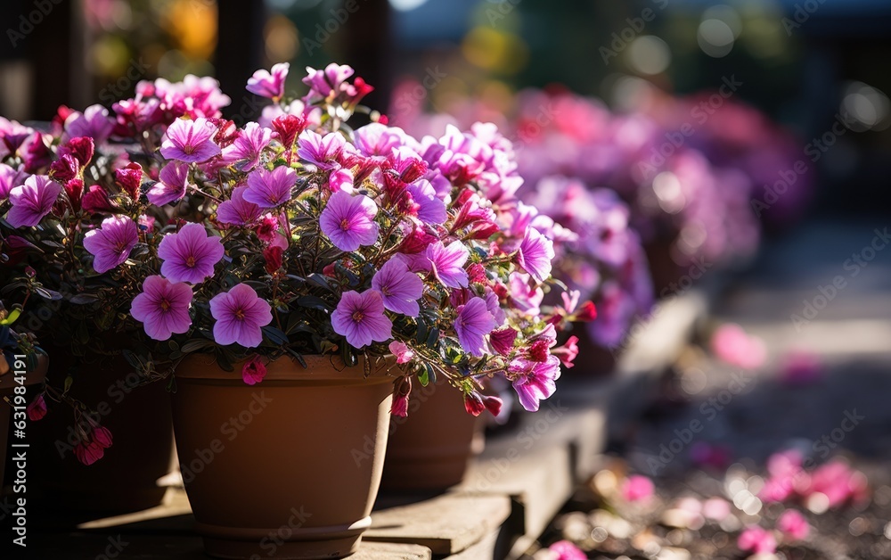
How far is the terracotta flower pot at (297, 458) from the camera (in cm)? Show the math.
Edge pixels: (175, 443), (387, 443)
Physical size ≈ 29.3 cm
Size in the image = 387 - 175 = 212 px
Focal length ≈ 1070 px
Distance from the camera = focal length × physical size / size in the image = 1070 × 29.3 / 212 = 147.9 cm
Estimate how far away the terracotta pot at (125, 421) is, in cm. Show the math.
Edge pixels: (101, 356), (101, 512)
Physical size ≈ 25.2 cm
Size in the image = 512 - 356 = 156 px
Distance from the camera = focal length × physical size / size in the image = 1070 × 25.2 / 156 = 172.8 cm
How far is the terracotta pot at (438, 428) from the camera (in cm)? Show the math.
Edge pixels: (438, 376), (438, 492)
Physical size ≈ 21.6 cm
Size in the image = 492 - 376 = 116 px
Distance from the camera = focal length × physical size / size in the image = 1070 × 21.6 / 116 = 199.2 cm
